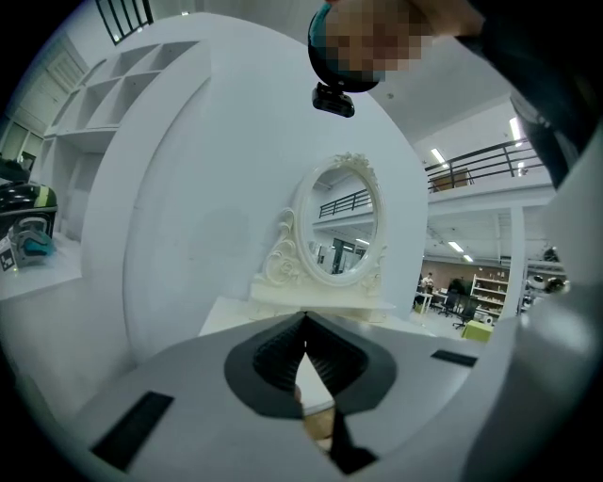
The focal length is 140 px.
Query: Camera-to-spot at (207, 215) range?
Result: 514 mm
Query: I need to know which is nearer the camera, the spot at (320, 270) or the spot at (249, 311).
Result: The spot at (249, 311)
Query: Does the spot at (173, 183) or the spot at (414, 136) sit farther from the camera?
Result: The spot at (414, 136)
